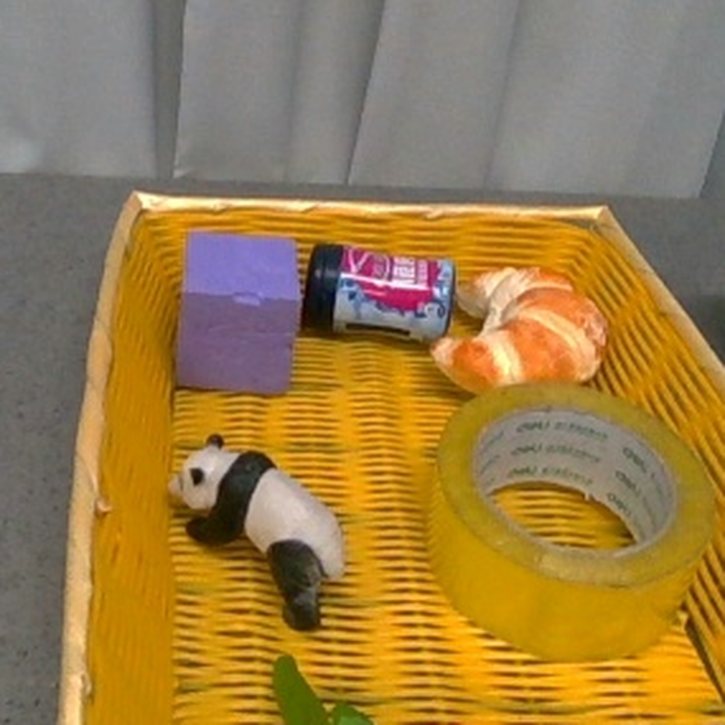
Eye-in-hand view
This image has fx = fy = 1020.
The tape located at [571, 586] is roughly 4in across.
